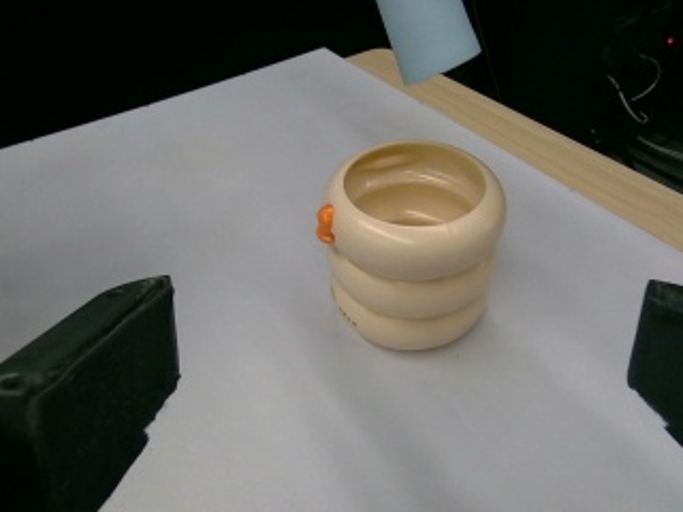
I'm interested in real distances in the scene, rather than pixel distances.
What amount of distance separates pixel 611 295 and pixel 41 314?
1.316 ft

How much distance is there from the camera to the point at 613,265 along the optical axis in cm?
32.9

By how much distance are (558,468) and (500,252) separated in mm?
158

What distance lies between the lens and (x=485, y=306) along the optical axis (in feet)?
0.962

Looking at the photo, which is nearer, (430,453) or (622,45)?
(430,453)

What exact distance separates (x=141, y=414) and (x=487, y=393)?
231mm

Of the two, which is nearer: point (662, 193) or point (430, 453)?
point (430, 453)

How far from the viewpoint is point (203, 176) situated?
0.445m

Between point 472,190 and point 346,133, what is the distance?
24.2 cm

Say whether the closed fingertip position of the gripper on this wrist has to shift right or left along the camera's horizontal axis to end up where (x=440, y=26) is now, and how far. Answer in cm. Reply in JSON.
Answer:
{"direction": "right", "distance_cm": 2.2}

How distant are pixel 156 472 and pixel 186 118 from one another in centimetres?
39.1

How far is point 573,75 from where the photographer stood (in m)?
1.277

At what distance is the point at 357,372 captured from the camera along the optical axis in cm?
28.6

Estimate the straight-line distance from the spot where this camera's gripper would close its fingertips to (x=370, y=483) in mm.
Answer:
169

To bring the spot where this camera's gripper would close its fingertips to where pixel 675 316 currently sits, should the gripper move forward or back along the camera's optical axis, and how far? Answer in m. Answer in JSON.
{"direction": "back", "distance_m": 0.041}

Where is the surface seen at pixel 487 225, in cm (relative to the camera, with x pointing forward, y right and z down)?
(23.4, 7.4, -1.6)

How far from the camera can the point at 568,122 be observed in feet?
4.461

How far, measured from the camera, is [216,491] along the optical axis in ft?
0.796

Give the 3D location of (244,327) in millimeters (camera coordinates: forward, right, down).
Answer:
(316, -65, 48)

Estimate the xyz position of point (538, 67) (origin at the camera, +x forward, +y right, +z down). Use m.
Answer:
(1.329, 0.576, -0.551)

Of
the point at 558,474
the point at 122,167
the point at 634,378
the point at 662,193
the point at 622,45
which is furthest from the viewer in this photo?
the point at 622,45

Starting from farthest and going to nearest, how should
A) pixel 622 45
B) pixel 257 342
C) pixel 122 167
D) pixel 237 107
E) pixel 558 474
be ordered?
pixel 622 45
pixel 237 107
pixel 122 167
pixel 257 342
pixel 558 474

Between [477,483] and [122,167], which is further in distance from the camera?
[122,167]

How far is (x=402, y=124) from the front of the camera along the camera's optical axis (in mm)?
486

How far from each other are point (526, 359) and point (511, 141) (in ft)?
0.926

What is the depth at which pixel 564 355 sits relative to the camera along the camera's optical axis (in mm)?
282

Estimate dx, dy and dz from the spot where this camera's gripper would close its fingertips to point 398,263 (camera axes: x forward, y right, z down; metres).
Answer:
(0.122, 0.016, -0.003)
